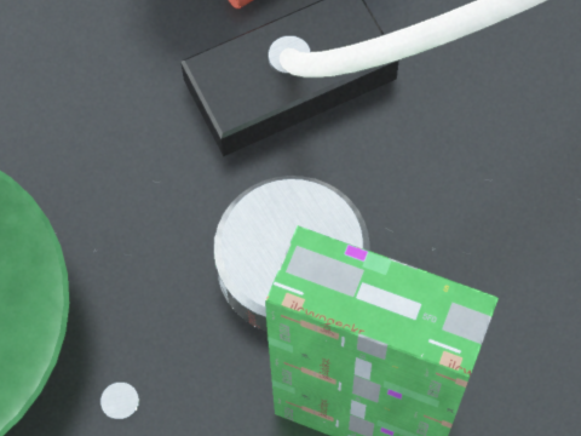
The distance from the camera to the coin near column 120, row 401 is 31.1 in.
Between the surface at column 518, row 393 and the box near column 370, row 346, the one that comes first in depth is the box near column 370, row 346.
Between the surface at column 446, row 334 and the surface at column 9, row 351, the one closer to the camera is the surface at column 446, row 334.
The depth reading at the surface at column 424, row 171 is 33.2 in.
